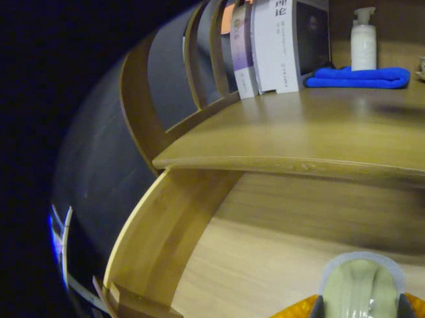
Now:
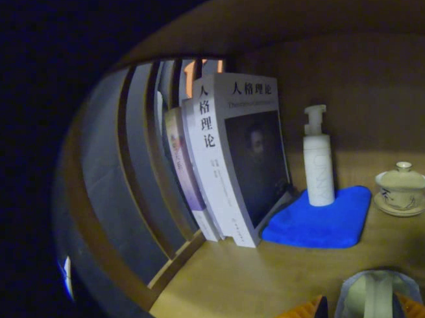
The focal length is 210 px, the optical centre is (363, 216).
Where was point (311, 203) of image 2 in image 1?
[355, 68]
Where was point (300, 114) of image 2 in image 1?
[348, 15]
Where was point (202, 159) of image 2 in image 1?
[265, 27]
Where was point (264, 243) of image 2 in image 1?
[307, 89]
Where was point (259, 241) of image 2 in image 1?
[302, 87]
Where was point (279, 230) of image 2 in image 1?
[326, 77]
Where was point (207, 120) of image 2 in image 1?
[283, 0]
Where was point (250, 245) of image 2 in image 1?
[293, 90]
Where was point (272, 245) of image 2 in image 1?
[316, 90]
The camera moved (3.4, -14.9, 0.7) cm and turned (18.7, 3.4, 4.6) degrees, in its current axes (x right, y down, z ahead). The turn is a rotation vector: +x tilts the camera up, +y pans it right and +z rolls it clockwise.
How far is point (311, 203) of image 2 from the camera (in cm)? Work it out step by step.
In image 1: (355, 68)
Lens distortion: too large to triangulate
Estimated depth ≈ 33.2 cm
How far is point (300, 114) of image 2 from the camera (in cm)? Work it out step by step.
In image 1: (348, 15)
Lens distortion: too large to triangulate
Estimated depth ≈ 29.8 cm
